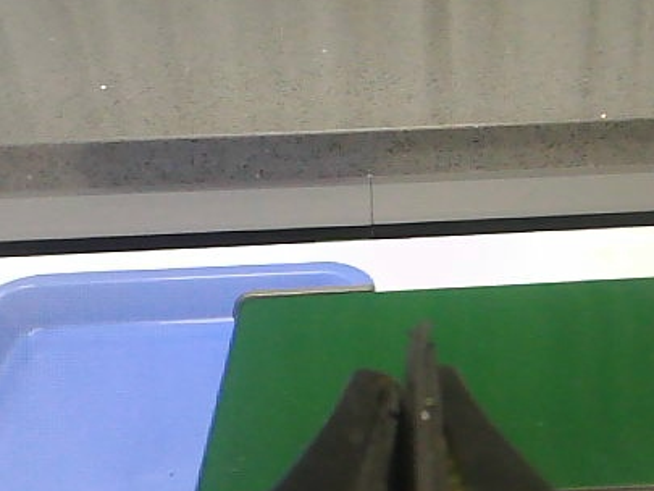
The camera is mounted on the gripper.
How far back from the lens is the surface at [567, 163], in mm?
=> 589 mm
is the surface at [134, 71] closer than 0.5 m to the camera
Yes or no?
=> no
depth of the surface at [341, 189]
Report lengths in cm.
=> 61.3 cm
